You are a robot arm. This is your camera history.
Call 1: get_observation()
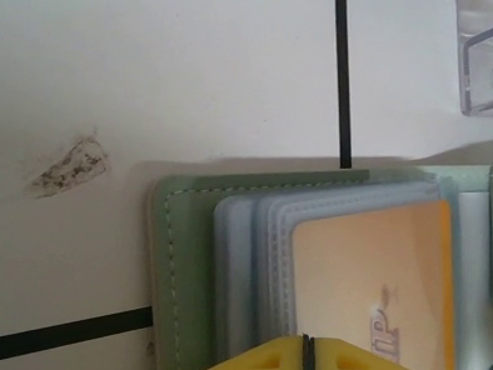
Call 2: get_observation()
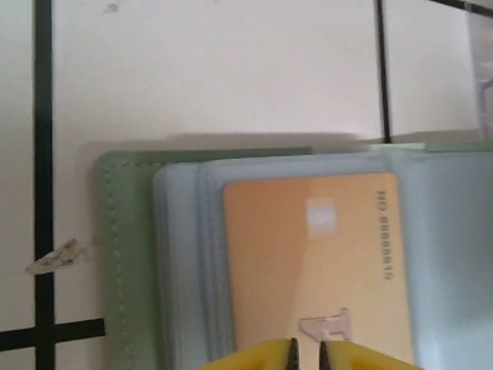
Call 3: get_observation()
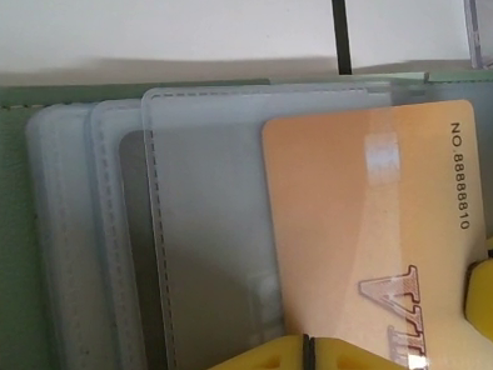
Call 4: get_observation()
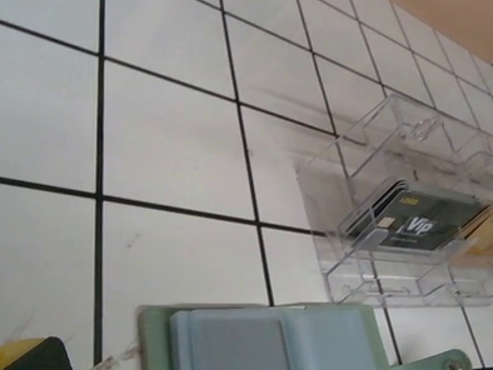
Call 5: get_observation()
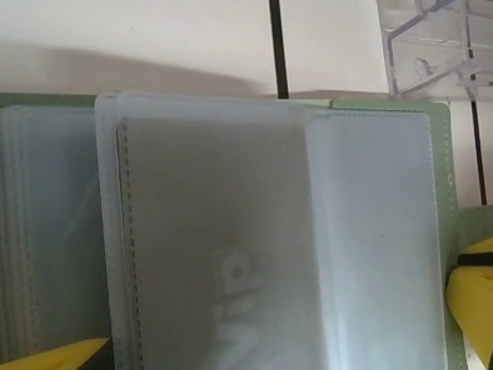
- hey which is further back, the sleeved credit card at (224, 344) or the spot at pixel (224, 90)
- the spot at pixel (224, 90)
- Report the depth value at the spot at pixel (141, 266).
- 3.9 in
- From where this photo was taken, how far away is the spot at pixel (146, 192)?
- 4.0 in
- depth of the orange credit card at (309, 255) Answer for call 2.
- 5.0 in
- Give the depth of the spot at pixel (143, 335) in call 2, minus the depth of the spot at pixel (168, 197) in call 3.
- 1.2 in
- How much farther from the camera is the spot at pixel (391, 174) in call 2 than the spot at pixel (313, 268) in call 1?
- 1.6 in
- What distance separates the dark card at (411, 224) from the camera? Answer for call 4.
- 12.4 in
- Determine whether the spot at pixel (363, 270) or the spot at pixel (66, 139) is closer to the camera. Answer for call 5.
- the spot at pixel (66, 139)
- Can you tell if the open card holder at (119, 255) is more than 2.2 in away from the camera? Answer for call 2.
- yep
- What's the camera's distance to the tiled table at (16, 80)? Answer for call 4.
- 10.6 in
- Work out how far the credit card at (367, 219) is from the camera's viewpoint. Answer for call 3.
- 3.9 in
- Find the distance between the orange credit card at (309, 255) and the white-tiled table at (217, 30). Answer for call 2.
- 2.5 in
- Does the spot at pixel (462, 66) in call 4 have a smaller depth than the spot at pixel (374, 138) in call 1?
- nope
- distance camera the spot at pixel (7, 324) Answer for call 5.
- 3.9 in
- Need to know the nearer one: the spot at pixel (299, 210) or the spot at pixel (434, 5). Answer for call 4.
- the spot at pixel (299, 210)
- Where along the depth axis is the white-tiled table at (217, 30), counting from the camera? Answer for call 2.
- 5.2 in
